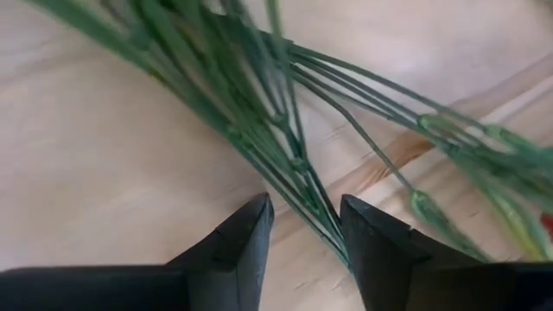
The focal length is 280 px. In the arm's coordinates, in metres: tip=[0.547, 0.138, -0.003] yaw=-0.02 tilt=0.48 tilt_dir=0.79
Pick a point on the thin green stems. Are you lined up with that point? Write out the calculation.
Thin green stems: pixel (324, 216)
Spot straight below the gripper: (307, 203)
Gap right in the image ≈ 0.004 m
Gap up in the image ≈ -0.004 m
Image right, in the arm's axes = (cos(yaw), sin(yaw)) = (cos(-0.02), sin(-0.02)) = (1.000, -0.020)
Image up, in the arm's axes = (-sin(yaw), cos(yaw)) = (0.020, 1.000)
Move = gap right × image right + gap up × image up = 0.004 × (1.000, -0.020) + (-0.004) × (0.020, 1.000) = (0.004, -0.004) m
Goal = tip + move = (0.547, 0.138) + (0.004, -0.004) = (0.551, 0.134) m
Length of the move = √(0.004² + (-0.004)²) = 0.006 m
Lined up (within 0.02 m)? 0.006 < 0.02, so yes
